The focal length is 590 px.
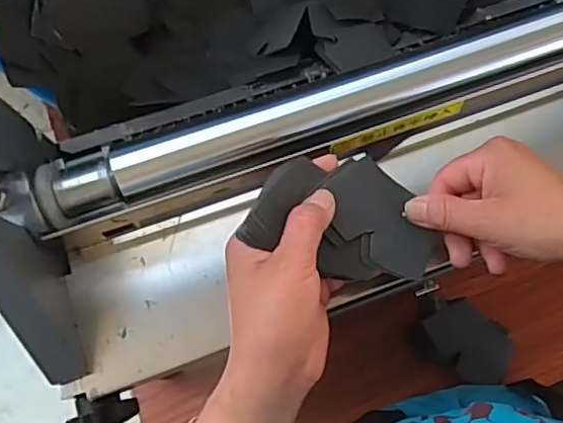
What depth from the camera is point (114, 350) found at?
0.41 m

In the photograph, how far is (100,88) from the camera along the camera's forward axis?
1.798ft

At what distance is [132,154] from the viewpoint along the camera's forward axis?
16.04 inches

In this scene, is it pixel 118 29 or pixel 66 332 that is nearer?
pixel 66 332

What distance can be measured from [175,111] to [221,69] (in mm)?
84

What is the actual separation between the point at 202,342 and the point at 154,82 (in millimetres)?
268

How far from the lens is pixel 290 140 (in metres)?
0.44

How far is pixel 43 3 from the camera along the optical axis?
52.7 cm

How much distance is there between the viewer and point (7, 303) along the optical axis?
1.234 feet

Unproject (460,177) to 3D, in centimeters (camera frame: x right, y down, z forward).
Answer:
(11.5, -2.2, 36.3)

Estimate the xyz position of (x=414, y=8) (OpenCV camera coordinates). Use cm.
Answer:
(11.9, -17.9, 50.7)

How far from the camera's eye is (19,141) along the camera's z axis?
1.473 ft

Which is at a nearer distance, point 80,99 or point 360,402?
point 80,99

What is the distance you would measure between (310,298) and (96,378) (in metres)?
0.17

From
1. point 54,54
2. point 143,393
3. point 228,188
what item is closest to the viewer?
point 228,188

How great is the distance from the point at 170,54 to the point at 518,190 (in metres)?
0.37

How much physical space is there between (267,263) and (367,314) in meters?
0.32

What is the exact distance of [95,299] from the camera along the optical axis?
42.4cm

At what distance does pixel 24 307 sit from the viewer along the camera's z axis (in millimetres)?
387

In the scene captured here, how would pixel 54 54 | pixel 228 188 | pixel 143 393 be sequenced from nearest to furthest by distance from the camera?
pixel 228 188 → pixel 54 54 → pixel 143 393

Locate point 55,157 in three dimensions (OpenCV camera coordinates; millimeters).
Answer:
(-178, -44, 505)

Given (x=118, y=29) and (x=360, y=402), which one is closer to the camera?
(x=118, y=29)

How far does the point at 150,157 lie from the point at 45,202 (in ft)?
0.23
